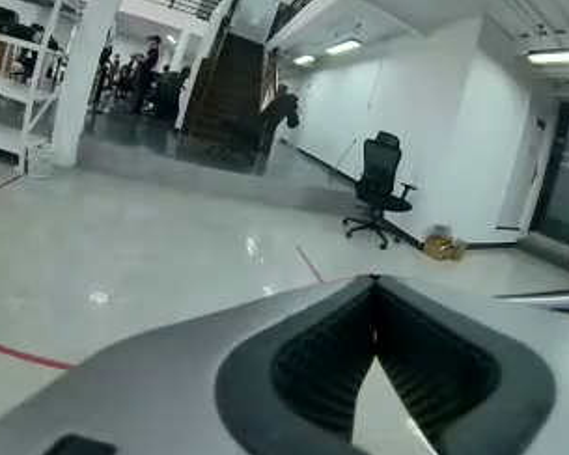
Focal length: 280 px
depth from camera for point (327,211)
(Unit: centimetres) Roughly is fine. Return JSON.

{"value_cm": 350}

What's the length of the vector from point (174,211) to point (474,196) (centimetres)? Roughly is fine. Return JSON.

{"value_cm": 321}

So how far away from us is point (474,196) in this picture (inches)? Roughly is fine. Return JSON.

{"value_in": 113}

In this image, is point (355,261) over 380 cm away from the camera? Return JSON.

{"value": false}

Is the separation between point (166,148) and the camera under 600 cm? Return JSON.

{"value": true}

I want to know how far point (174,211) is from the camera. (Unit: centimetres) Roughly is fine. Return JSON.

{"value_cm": 248}

